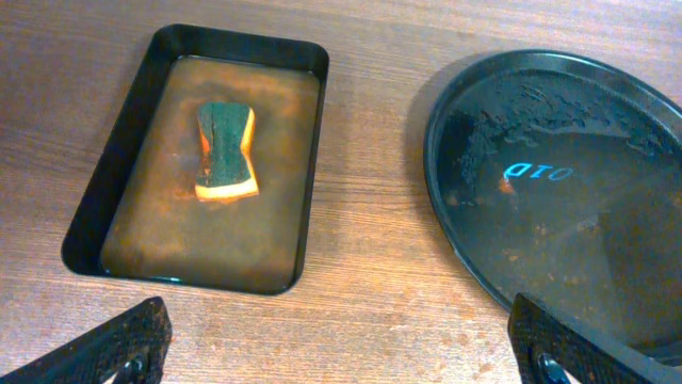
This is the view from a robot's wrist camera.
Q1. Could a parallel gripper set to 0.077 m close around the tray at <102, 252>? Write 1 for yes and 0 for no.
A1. 0

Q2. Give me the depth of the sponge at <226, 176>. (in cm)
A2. Close to 31.0 cm.

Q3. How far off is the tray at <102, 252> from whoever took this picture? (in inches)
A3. Roughly 11.8 in from the viewpoint.

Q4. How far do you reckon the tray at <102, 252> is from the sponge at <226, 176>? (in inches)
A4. Somewhere around 4.9 in.

